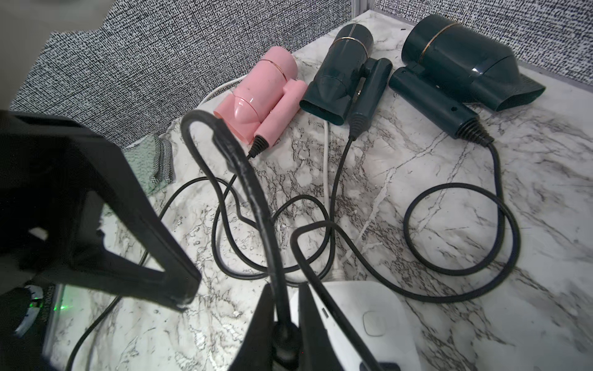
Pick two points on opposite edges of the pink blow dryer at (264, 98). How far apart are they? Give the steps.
Physical span ≈ 9.7 cm
Opposite edges: (243, 79), (289, 121)
Span in pixels = √((289 - 243)² + (121 - 79)²) = 62 px
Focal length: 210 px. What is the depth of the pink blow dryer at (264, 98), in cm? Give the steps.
Depth = focal length × physical span / span in pixels = 210 × 9.7 / 62 = 32.9 cm
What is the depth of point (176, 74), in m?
0.47
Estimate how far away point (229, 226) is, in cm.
27.4
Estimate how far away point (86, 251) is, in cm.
9.4
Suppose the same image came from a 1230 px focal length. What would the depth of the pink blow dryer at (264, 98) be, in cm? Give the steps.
Depth = focal length × physical span / span in pixels = 1230 × 9.7 / 62 = 192.4 cm
